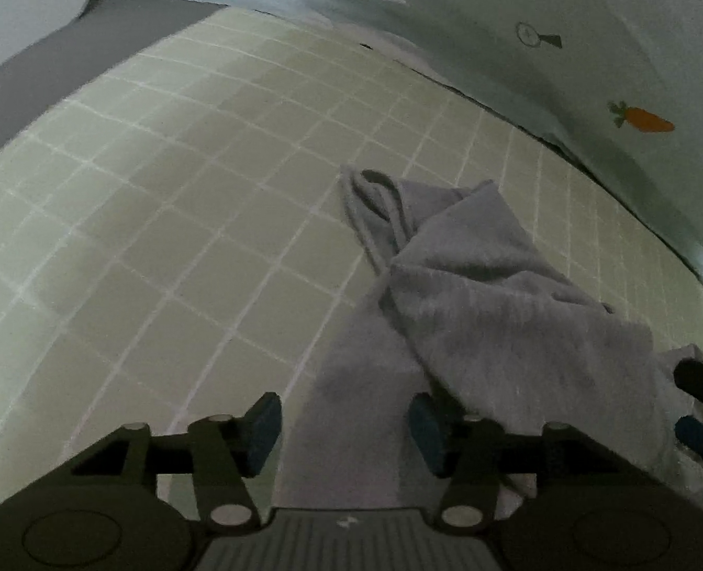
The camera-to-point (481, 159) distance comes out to 32.8 cm.
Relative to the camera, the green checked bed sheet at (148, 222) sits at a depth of 20.4 cm.
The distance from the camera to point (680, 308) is 33.6 cm.
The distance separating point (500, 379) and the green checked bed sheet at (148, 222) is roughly 21.7 cm.
